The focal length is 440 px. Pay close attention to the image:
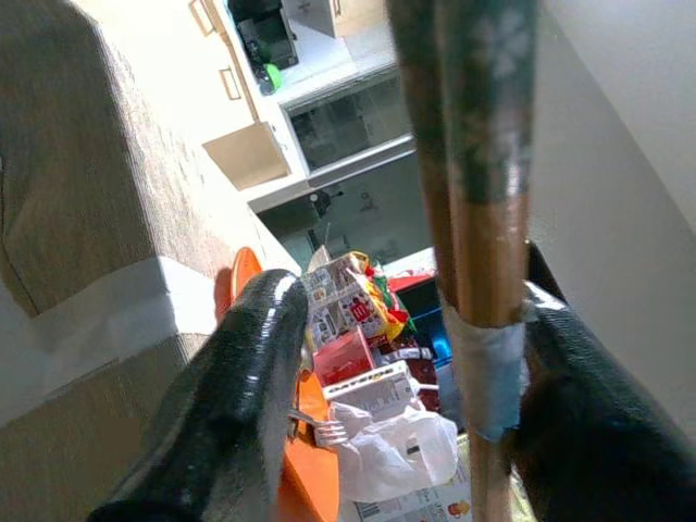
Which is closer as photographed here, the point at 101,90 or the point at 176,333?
the point at 176,333

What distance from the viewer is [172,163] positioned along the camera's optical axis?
1.134 ft

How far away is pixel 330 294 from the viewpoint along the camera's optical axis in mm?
703

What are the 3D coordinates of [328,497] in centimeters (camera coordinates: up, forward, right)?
(-20.5, 36.6, -1.5)

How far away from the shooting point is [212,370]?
0.204 ft

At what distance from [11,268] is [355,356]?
1.300ft

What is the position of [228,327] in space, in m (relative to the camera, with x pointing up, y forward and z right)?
(-0.012, 0.071, -0.019)

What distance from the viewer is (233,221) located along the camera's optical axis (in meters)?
0.49

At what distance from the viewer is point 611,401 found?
6.0 cm

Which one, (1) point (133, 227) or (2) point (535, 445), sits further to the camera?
(1) point (133, 227)

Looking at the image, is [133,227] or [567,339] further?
[133,227]

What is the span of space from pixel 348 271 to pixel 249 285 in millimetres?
632

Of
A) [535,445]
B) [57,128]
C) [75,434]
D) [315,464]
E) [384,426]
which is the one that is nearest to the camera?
[535,445]

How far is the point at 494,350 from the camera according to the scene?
2.19 inches

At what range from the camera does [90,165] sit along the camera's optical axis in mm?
279

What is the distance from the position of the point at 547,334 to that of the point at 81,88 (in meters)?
0.33

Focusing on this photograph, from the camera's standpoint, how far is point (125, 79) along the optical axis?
31.2 centimetres

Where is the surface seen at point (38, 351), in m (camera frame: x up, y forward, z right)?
(-0.060, 0.266, -0.188)

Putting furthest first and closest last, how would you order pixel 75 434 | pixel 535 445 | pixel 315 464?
pixel 315 464, pixel 75 434, pixel 535 445

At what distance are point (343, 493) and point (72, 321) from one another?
336 millimetres

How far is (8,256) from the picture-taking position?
10.83 inches

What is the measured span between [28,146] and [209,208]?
0.14 meters

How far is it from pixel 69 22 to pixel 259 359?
343 mm
